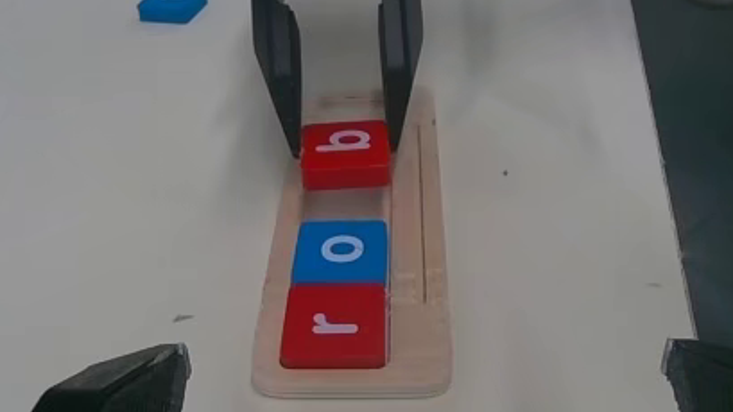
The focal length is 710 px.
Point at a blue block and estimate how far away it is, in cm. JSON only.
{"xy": [169, 2], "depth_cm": 39.1}
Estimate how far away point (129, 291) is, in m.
0.244
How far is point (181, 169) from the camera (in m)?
0.292
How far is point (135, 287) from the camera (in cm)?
24.5
